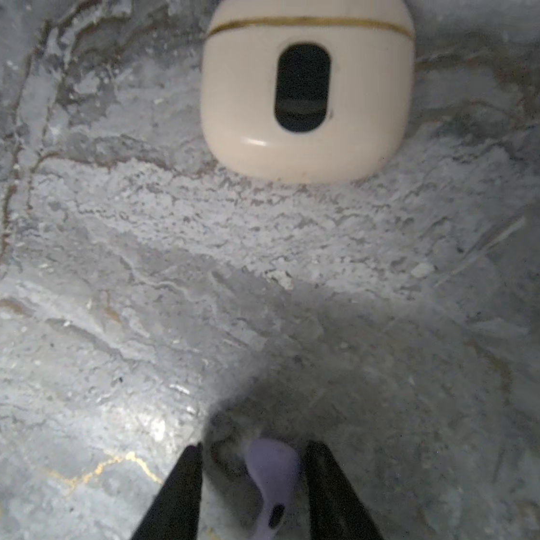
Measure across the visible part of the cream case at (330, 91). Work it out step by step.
Physical size ≈ 5.1 cm
Opposite edges: (201, 91), (411, 91)
Size in pixels = 411 - 201 = 210 px
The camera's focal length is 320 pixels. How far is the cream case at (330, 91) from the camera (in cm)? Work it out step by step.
Depth = focal length · physical size / size in pixels = 320 · 5.1 / 210 = 7.8 cm
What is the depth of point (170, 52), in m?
0.101
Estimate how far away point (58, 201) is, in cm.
10.6
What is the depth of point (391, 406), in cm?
9.5
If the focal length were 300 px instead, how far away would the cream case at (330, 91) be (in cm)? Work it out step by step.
Depth = focal length · physical size / size in pixels = 300 · 5.1 / 210 = 7.3 cm
